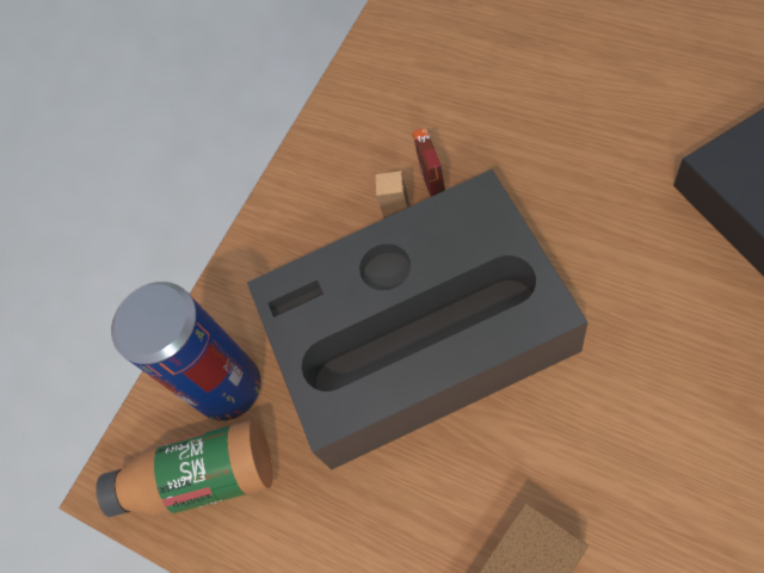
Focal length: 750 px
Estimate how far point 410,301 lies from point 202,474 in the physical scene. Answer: roughly 178 mm
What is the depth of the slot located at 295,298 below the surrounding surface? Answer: roughly 11 mm
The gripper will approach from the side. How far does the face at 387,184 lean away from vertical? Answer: roughly 90 deg
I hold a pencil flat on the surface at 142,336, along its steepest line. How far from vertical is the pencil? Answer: roughly 90 deg
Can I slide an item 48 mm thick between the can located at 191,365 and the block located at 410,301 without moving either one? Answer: no
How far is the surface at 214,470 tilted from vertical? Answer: roughly 66 deg
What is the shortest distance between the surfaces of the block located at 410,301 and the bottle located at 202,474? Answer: roughly 33 mm
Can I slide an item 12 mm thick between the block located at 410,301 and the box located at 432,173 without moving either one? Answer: yes
